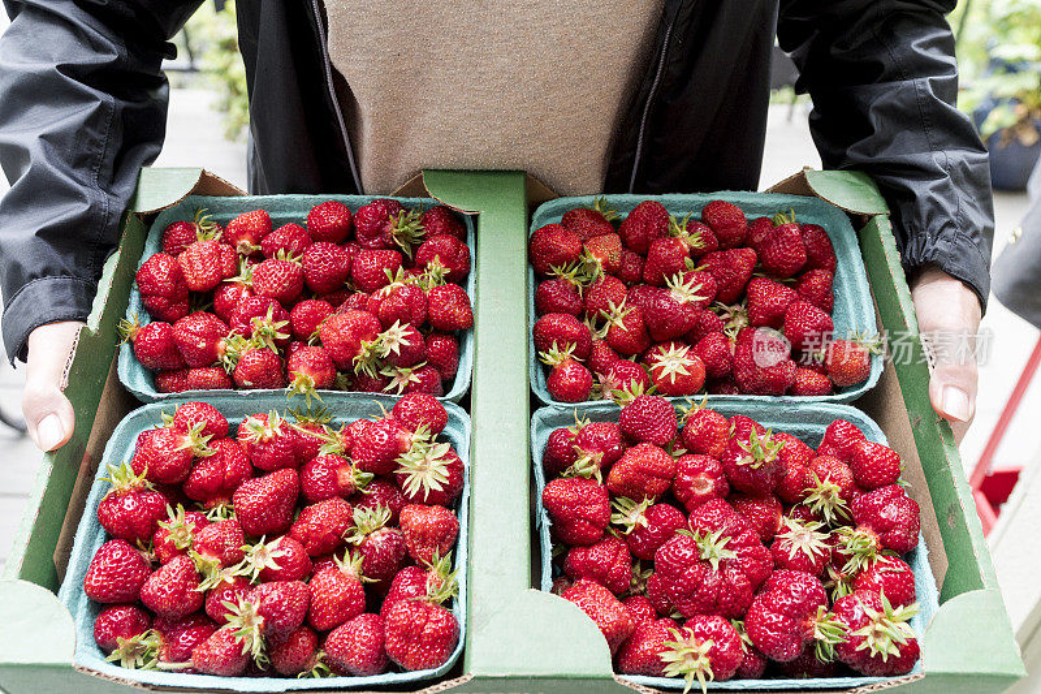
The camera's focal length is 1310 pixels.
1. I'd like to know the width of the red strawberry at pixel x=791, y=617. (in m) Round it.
Maybe 0.04 meters.
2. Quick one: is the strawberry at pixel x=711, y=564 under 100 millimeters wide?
Yes
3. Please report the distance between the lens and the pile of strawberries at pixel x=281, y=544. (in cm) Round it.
It's roughly 62 centimeters from the lens.
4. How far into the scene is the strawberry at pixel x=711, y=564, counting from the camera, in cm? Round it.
The depth is 62 centimeters.
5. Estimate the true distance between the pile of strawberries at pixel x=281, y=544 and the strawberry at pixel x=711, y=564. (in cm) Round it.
Somewhere around 20 centimeters.
